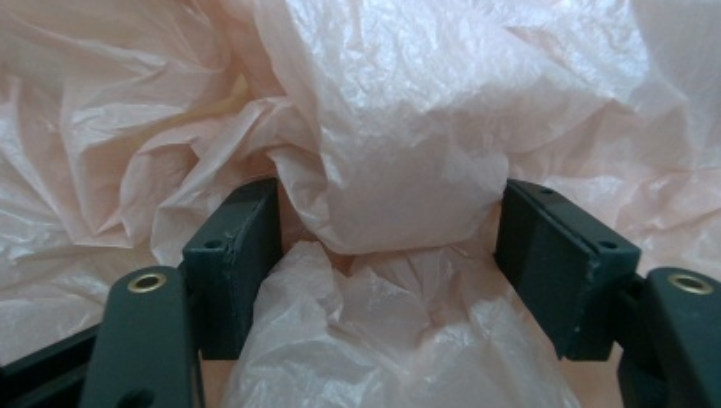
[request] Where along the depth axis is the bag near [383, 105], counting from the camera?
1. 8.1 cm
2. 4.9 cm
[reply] 1. 8.1 cm
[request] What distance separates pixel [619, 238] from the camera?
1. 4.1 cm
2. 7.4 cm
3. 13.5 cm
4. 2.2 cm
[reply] 2. 7.4 cm
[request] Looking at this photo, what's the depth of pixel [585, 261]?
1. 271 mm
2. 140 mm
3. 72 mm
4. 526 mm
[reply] 3. 72 mm
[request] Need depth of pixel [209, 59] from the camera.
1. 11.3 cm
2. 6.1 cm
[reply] 1. 11.3 cm
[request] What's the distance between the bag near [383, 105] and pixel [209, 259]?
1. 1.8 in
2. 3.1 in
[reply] 1. 1.8 in
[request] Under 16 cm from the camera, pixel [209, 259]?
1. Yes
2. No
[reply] 1. Yes
